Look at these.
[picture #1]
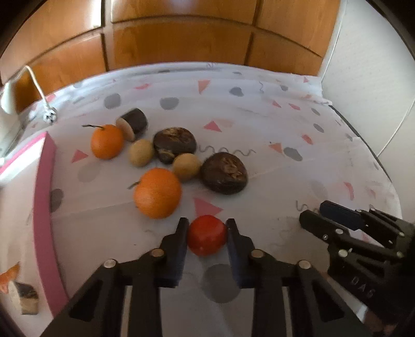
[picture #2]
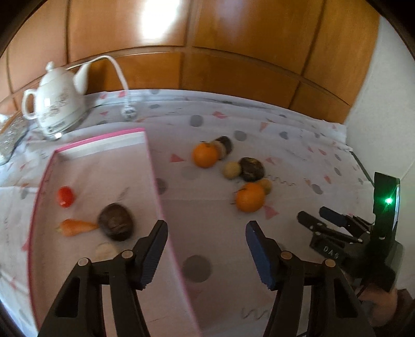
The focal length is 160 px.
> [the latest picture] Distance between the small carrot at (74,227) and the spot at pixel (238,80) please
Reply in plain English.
The estimated distance from the spot at pixel (238,80) to the small carrot at (74,227) is 515mm.
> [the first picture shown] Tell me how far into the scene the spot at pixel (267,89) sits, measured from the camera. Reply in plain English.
Looking through the camera, the spot at pixel (267,89) is about 292mm away.
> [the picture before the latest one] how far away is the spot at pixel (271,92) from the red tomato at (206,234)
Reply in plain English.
Taking depth into account, the red tomato at (206,234) and the spot at pixel (271,92) are 339mm apart.
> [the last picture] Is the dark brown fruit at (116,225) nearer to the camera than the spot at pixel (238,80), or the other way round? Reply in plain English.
Between the dark brown fruit at (116,225) and the spot at pixel (238,80), the nearer to the camera turns out to be the dark brown fruit at (116,225).
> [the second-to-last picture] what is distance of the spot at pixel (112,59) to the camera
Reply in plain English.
Relative to the camera, the spot at pixel (112,59) sits at a depth of 253mm.
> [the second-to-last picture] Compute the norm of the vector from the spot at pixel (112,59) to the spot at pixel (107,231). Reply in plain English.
The vector from the spot at pixel (112,59) to the spot at pixel (107,231) has a length of 393mm.
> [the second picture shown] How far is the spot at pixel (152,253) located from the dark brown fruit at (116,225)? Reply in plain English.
The Euclidean distance from the spot at pixel (152,253) to the dark brown fruit at (116,225) measures 89mm.
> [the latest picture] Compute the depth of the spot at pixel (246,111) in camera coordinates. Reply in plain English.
The camera sees the spot at pixel (246,111) at a depth of 407mm.
